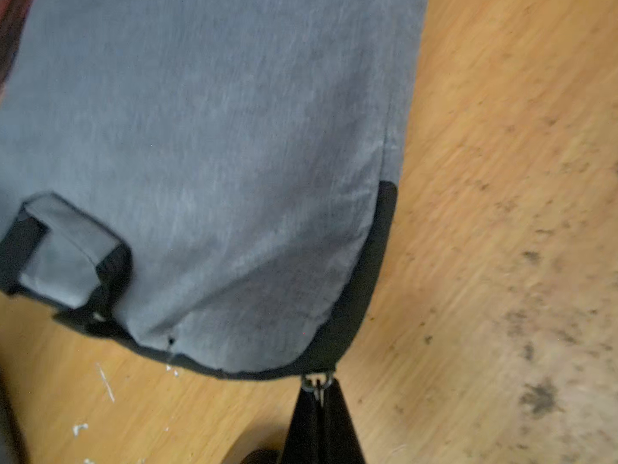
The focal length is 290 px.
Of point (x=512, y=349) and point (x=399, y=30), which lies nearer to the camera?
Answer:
Point (x=512, y=349)
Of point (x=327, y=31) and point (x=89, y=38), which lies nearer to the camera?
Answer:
Point (x=327, y=31)
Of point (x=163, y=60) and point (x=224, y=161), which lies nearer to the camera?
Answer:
Point (x=224, y=161)
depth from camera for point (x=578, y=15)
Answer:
138 mm
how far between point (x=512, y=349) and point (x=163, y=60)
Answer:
251 mm
